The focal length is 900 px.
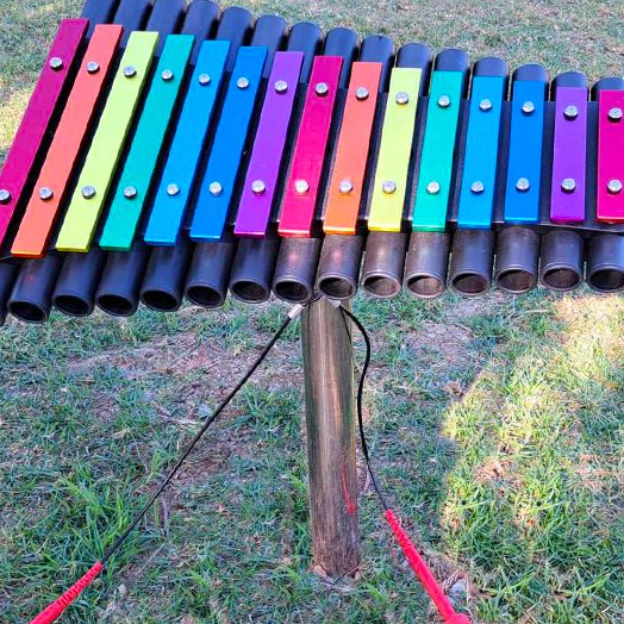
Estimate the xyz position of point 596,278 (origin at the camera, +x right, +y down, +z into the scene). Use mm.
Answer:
(664, -79, 2110)

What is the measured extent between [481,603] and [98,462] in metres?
1.51

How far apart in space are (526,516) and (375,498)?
1.79ft

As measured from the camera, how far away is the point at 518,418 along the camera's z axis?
3.58 meters

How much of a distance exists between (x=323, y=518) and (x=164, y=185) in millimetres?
1279

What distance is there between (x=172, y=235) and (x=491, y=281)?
0.75 metres

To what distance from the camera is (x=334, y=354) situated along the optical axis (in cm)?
257

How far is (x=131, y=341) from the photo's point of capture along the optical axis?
159 inches

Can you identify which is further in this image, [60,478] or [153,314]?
[153,314]

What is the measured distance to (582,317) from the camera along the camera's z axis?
4092mm

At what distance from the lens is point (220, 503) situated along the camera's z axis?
3326 millimetres

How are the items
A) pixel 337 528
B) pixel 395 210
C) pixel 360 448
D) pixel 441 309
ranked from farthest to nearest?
1. pixel 441 309
2. pixel 360 448
3. pixel 337 528
4. pixel 395 210

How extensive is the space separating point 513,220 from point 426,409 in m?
1.72

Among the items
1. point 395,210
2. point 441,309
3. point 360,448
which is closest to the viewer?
point 395,210

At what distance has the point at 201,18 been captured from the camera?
2551 millimetres

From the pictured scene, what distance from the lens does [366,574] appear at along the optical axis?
10.1 feet

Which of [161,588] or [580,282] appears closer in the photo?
[580,282]

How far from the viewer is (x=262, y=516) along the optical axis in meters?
3.26

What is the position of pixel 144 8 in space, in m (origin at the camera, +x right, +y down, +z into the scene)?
(-0.48, -0.87, 2.58)

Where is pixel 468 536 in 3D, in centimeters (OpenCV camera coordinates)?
(55, 78, 315)

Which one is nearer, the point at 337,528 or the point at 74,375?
the point at 337,528

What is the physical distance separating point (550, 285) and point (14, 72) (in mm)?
5051

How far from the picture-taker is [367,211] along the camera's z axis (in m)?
2.11
